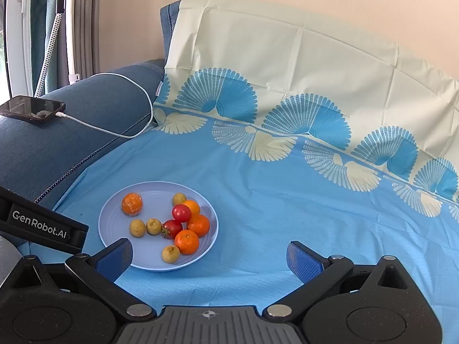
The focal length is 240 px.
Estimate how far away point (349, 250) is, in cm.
38.4
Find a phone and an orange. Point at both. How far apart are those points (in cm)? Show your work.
Phone: pixel (24, 108), depth: about 33.8 cm
Orange: pixel (186, 239), depth: about 34.3 cm
Offset in the image plane: about 39.9 cm
Depth offset = 34.3 - 33.8 = 0.5 cm
Distance = sqrt(offset in the image plane^2 + depth offset^2) = sqrt(39.9^2 + 0.5^2) = 39.9 cm
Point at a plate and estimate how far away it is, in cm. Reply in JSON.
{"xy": [114, 222], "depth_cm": 37.0}
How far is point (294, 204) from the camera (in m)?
0.478
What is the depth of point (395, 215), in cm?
47.0
